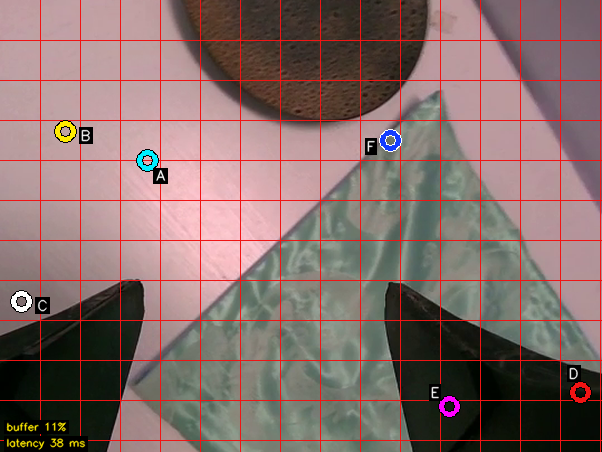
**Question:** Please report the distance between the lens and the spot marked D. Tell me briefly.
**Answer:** Around 5.5 cm.

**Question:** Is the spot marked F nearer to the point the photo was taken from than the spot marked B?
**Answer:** no

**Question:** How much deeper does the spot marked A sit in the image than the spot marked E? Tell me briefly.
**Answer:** Looks like 26.4 cm.

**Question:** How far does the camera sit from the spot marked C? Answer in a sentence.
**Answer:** I'd say 31.7 cm.

